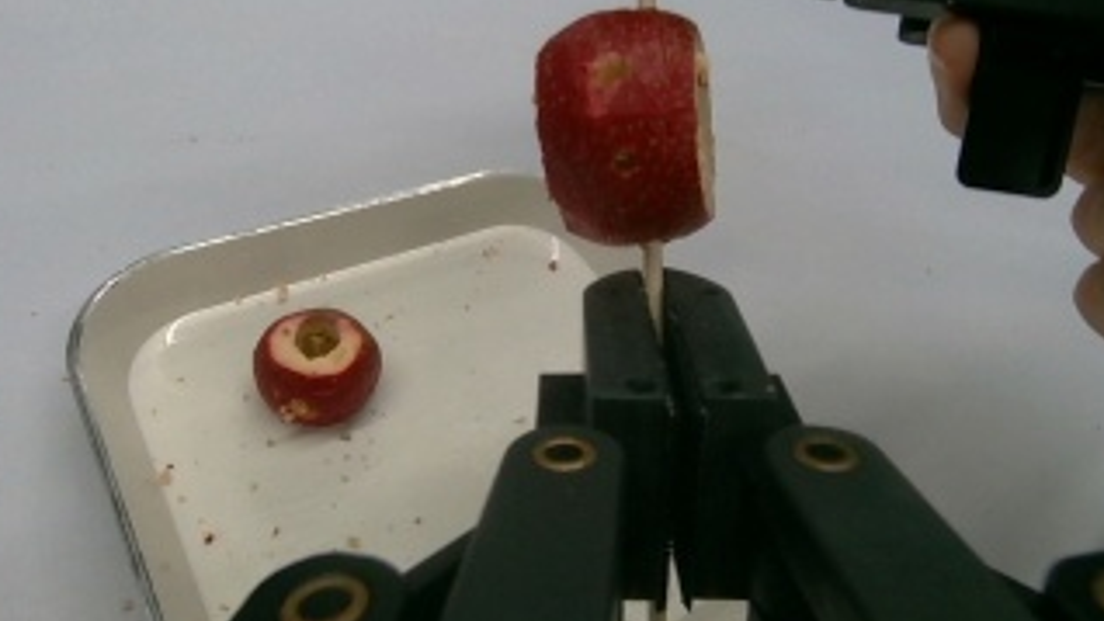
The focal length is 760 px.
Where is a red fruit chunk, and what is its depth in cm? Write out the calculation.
Location: (619, 64)
Edges: (615, 11), (632, 239)
Span in pixels = sqrt((632 - 615)^2 + (239 - 11)^2) = 229 px
Actual span: about 2.5 cm
Depth = focal length * actual span / span in pixels = 760 * 2.5 / 229 = 8.3 cm
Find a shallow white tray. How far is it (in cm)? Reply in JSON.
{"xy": [446, 261], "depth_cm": 23.3}
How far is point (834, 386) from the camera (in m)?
0.239
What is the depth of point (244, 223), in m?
0.228
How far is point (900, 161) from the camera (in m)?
0.344
